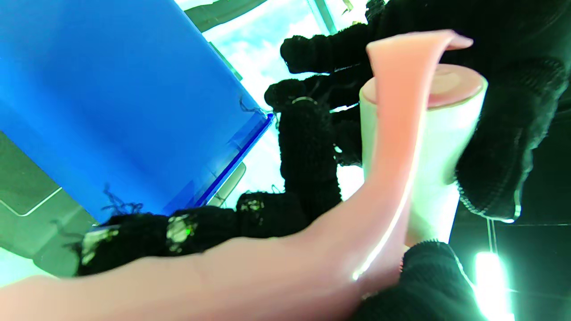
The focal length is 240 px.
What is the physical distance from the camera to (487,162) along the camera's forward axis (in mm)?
82

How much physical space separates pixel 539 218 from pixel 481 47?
9.113 ft

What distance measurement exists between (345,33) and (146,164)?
187mm

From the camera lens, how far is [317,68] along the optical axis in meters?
0.154

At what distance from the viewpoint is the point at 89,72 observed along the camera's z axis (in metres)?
0.194

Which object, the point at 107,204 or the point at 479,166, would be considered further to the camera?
the point at 107,204

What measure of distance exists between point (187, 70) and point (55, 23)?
106 mm

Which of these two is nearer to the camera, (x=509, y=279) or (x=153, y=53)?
(x=153, y=53)

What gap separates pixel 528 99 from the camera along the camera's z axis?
0.296 feet

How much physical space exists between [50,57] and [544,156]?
3.219m

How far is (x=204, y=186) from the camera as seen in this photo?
0.796ft

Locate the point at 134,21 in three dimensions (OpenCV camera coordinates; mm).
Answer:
(-136, -134, 228)

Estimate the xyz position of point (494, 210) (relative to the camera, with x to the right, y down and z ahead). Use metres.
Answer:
(0.073, 0.016, 0.081)

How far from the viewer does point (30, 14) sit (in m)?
0.173

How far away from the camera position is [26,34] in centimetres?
17.0

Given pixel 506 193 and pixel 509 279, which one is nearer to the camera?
pixel 506 193

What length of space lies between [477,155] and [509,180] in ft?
0.041

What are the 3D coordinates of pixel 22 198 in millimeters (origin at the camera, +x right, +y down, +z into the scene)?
(-375, 51, 350)

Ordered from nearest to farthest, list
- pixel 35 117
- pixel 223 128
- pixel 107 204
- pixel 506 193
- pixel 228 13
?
pixel 506 193 → pixel 35 117 → pixel 107 204 → pixel 223 128 → pixel 228 13

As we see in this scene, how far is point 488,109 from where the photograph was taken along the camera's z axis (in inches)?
3.71

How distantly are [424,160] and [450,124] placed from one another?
0.051ft

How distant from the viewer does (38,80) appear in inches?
6.83

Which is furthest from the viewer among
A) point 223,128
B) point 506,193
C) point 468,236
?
point 468,236
